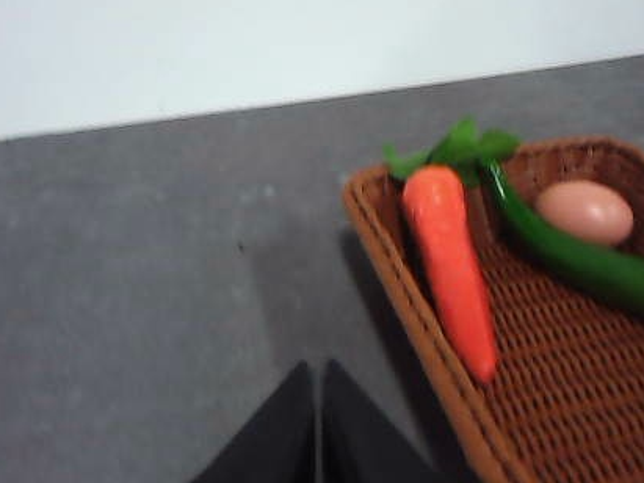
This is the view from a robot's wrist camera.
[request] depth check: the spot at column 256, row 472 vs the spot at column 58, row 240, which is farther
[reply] the spot at column 58, row 240
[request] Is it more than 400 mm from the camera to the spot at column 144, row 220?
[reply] yes
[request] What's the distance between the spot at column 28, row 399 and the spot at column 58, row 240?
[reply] 177 mm
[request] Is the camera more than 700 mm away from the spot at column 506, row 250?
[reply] no
